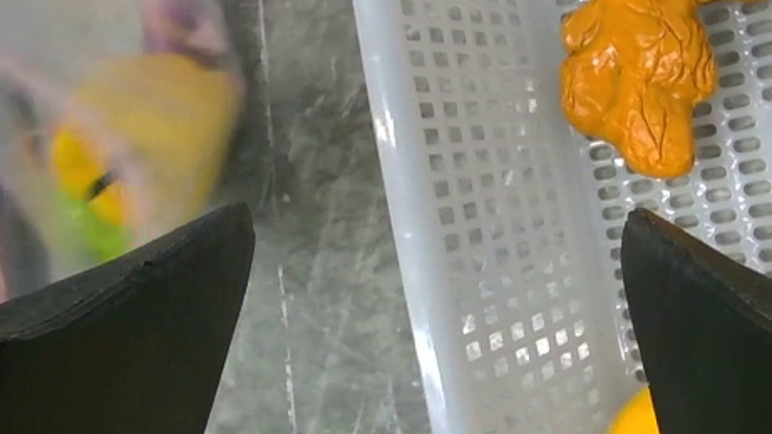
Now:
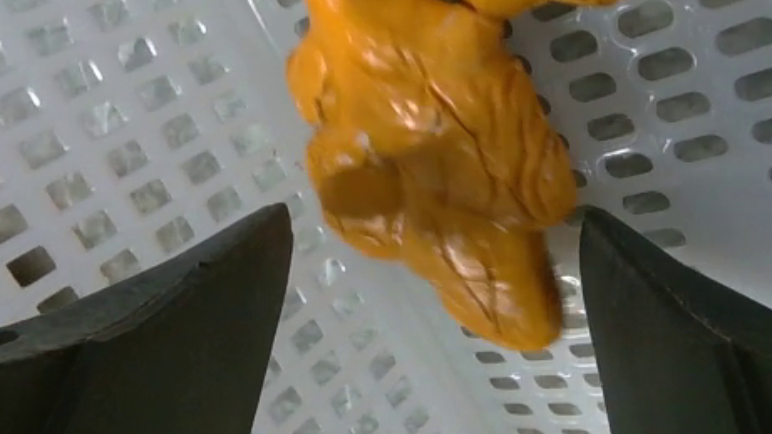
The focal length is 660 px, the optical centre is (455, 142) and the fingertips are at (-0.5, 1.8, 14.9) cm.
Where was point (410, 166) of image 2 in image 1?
[636, 59]
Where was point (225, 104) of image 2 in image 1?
[511, 38]
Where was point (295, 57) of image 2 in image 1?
[573, 14]
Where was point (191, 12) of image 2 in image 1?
out of view
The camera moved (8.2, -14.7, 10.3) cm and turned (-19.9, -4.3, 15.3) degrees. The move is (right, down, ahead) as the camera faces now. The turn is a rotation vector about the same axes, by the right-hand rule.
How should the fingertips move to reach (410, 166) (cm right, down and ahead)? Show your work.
Same point in image 1: (636, 59)
Lens distortion: small
Without the rotation = (636, 59) rotated by (19.9, 4.3, -15.3) degrees = (651, -260)
Shift in y = -260 - 166 = -426 px
Pixels from centre = -260 - 142 = -402 px
Depth = (focal length * move down - pixels from centre * move ahead) / shift = (660 * (-14.7) - (-402) * 10.3) / (-426) = (-9702 - (-4140.6)) / (-426) = -5561.4 / (-426) = 13.1 cm
Right of the camera = (x - centre x) * depth / focal length = (410 - 455) * 13.1 / 660 = -0.9 cm
Down from the camera = (y - centre y) * depth / focal length = (166 - 142) * 13.1 / 660 = 0.5 cm
From the fingertips = (right, down, depth) - fingertips = (-0.9, 0.5, 13.1) - (-0.5, 1.8, 14.9) = (-0.4, -1.3, -1.8) cm
If I closed now, would that point be between the fingertips? no
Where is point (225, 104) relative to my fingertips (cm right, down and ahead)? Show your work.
Same point in image 1: (511, 38)
Lens distortion: small
Without the rotation = (511, 38) rotated by (19.9, 4.3, -15.3) degrees = (505, -242)
Shift in y = -242 - 104 = -346 px
Pixels from centre = -242 - 142 = -384 px
Depth = (focal length * move down - pixels from centre * move ahead) / shift = (660 * (-14.7) - (-384) * 10.3) / (-346) = (-9702 - (-3955.2)) / (-346) = -5746.8 / (-346) = 16.6 cm
Right of the camera = (x - centre x) * depth / focal length = (225 - 455) * 16.6 / 660 = -5.8 cm
Down from the camera = (y - centre y) * depth / focal length = (104 - 142) * 16.6 / 660 = -1.0 cm
From the fingertips = (right, down, depth) - fingertips = (-5.8, -1.0, 16.6) - (-0.5, 1.8, 14.9) = (-5.3, -2.8, 1.7) cm
If I closed now, would that point be between the fingertips? no
